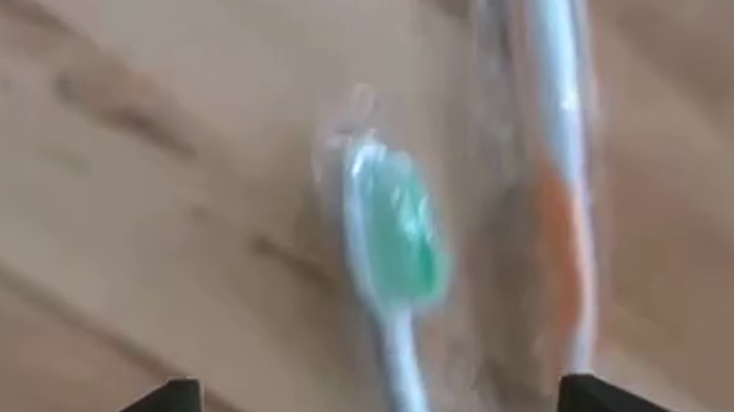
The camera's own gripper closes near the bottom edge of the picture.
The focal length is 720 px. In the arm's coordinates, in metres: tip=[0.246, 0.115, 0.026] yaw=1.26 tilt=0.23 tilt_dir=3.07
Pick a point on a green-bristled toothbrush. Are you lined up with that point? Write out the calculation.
Green-bristled toothbrush: at (395, 255)
Where the gripper would land: (388, 346)
Gap right in the image ≈ 0.001 m
Gap up in the image ≈ 0.018 m
Image right, in the arm's axes = (cos(yaw), sin(yaw)) = (cos(1.26), sin(1.26)) = (0.306, 0.952)
Image up, in the arm's axes = (-sin(yaw), cos(yaw)) = (-0.952, 0.306)
Move = gap right × image right + gap up × image up = 0.001 × (0.306, 0.952) + 0.018 × (-0.952, 0.306) = (-0.017, 0.006) m
Target = tip + move = (0.246, 0.115) + (-0.017, 0.006) = (0.229, 0.121) m
Distance to move = √((-0.017)² + 0.006²) = 0.018 m
Lined up (within 0.02 m)? 0.018 < 0.02, so yes
